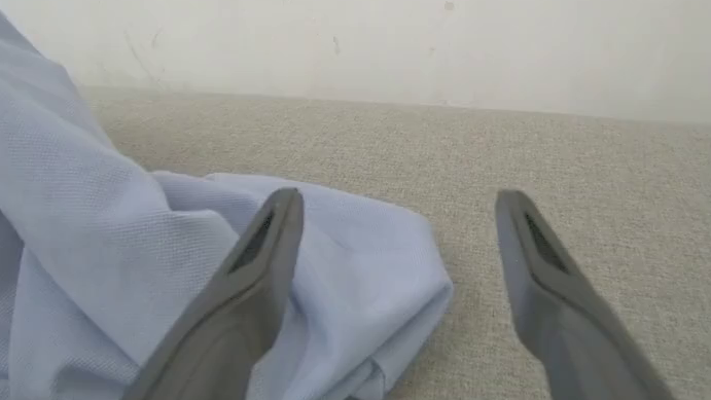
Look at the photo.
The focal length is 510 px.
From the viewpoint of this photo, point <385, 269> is 210 mm away.
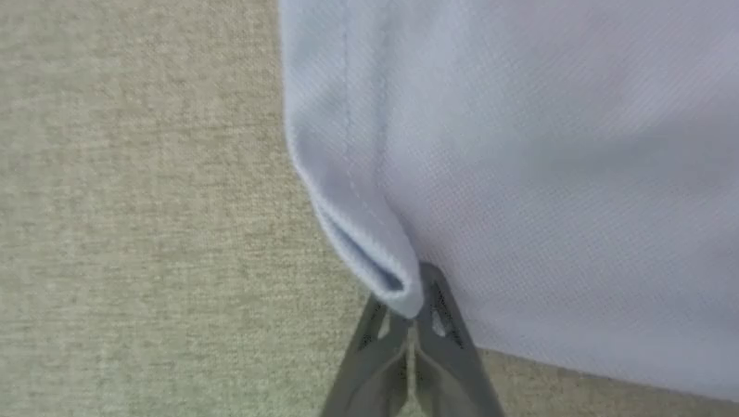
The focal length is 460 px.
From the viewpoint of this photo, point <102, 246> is 111 mm away.
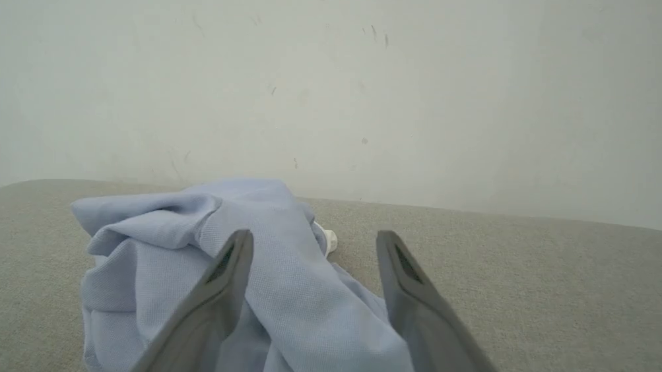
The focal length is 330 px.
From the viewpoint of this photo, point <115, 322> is 177 mm away.
